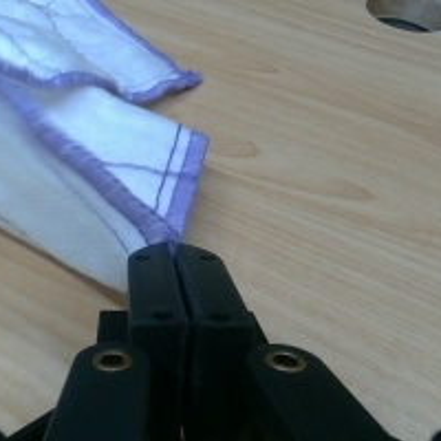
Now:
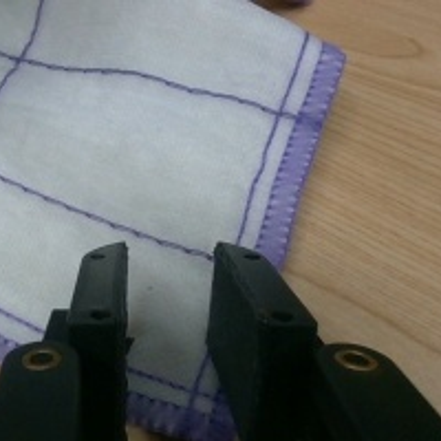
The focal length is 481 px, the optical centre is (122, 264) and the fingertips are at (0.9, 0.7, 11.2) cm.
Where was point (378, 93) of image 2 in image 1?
[223, 184]
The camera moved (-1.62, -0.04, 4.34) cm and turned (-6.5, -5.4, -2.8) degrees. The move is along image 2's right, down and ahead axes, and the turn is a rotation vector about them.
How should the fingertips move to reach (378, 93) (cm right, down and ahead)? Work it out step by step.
Match in image 1: (223, 184)
Lens distortion: small
With the camera's turn undone = (223, 184) rotated by (6.5, 5.4, 2.8) degrees = (280, 130)
Parallax in x = 280 − 378 = -98 px
Pixels from centre = 280 − 122 = 158 px
Depth = (focal length × move right − pixels from centre × move ahead) ÷ parallax = (481 × (-1.62) − 158 × 4.34) ÷ (-98) = (-779.22 − 685.72) ÷ (-98) = -1464.94 ÷ (-98) = 14.9 cm
Right of the camera = (x − centre x) × depth ÷ focal length = (378 − 122) × 14.9 ÷ 481 = 7.9 cm
Down from the camera = (y − centre y) × depth ÷ focal length = (93 − 264) × 14.9 ÷ 481 = -5.3 cm
Offset = (right, down, depth) − fingertips = (7.9, -5.3, 14.9) − (0.9, 0.7, 11.2) = (7.0, -6.0, 3.7) cm
Is that point where the fingertips would close? no
